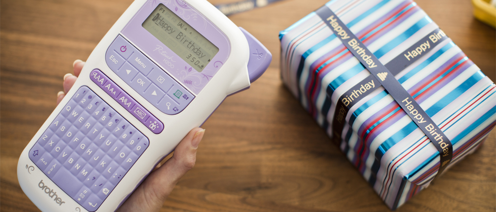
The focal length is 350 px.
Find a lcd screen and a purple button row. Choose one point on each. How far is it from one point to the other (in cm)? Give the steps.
Lcd screen: pixel (180, 37), depth ~ 26.9 cm
Purple button row: pixel (146, 78), depth ~ 26.5 cm
Offset across the image ~ 4.0 cm
Depth offset = 26.9 - 26.5 = 0.4 cm
Total distance = sqrt(offset across the image**2 + depth offset**2) = sqrt(4.0**2 + 0.4**2) = 4.0 cm
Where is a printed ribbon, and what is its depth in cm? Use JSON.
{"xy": [387, 84], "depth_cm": 28.0}
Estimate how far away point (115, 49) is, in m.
0.27
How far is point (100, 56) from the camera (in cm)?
27.1
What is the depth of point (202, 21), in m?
0.27
